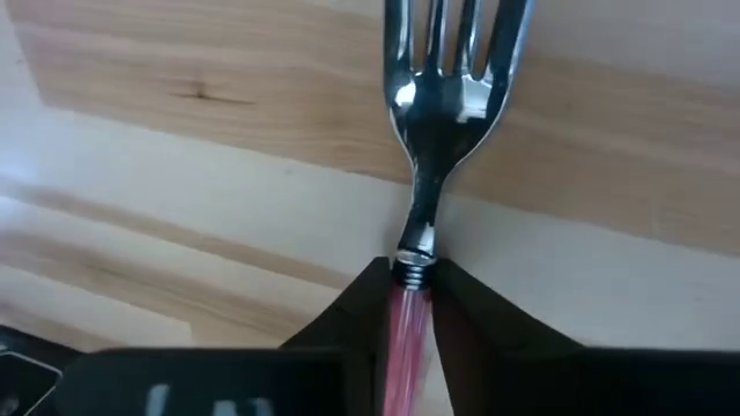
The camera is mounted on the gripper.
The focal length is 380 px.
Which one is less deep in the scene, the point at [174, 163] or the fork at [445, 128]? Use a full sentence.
In the comparison between the point at [174, 163] and the fork at [445, 128], the closer to the camera is the fork at [445, 128].
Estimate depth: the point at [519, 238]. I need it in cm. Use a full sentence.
Looking through the camera, the point at [519, 238] is about 8.7 cm away.
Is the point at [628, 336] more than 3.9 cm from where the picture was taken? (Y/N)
Y
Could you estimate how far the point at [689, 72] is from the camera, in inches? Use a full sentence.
The z-distance from the camera to the point at [689, 72] is 2.5 in.
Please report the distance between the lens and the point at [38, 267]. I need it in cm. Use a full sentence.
The distance from the camera to the point at [38, 267] is 14.5 cm.
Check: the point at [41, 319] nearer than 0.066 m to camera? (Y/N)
N
